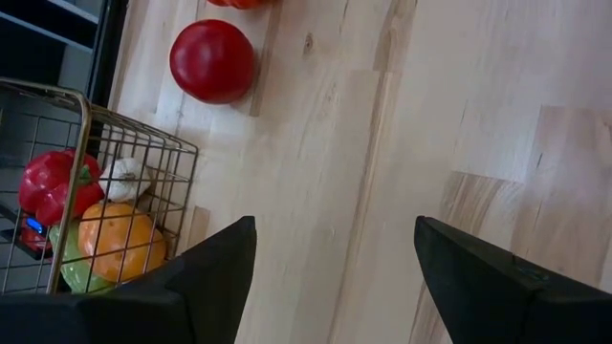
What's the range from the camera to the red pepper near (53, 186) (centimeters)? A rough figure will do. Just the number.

29

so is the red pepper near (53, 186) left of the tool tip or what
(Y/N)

Y

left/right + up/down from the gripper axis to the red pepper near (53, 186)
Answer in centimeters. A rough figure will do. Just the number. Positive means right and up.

(-26, -6)

